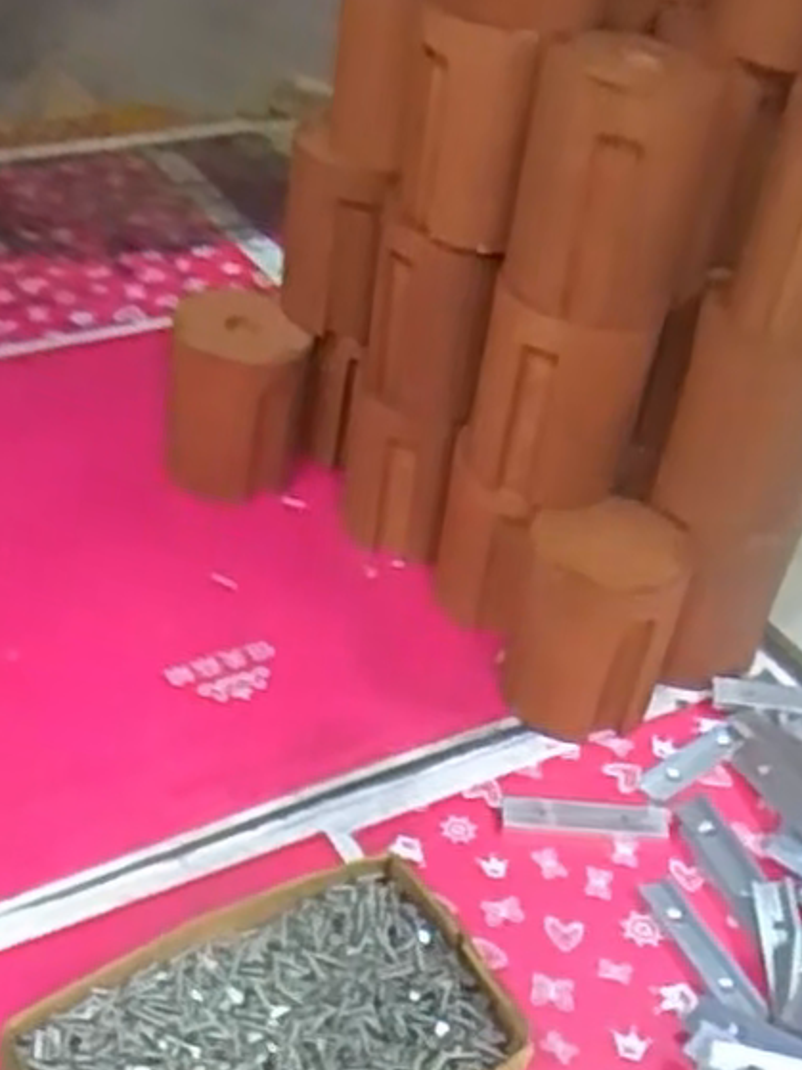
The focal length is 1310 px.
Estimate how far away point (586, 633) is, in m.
0.631
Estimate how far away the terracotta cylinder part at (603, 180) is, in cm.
58.8
